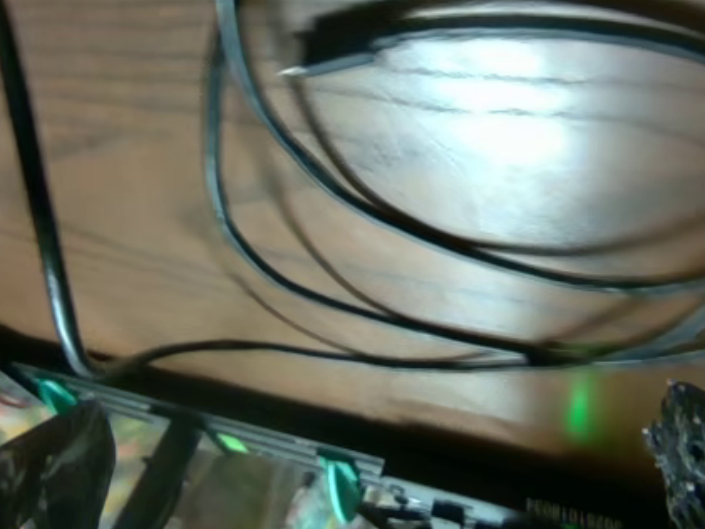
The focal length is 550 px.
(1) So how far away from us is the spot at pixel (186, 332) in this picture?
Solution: 31.0 centimetres
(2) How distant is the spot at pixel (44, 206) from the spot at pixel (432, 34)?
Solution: 20.5 centimetres
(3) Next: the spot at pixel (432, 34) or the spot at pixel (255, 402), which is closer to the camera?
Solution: the spot at pixel (432, 34)
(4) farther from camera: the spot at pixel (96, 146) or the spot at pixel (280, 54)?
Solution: the spot at pixel (96, 146)
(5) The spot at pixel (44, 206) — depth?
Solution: 25.1 centimetres
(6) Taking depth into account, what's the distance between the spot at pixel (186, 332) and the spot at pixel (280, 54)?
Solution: 20.5 centimetres
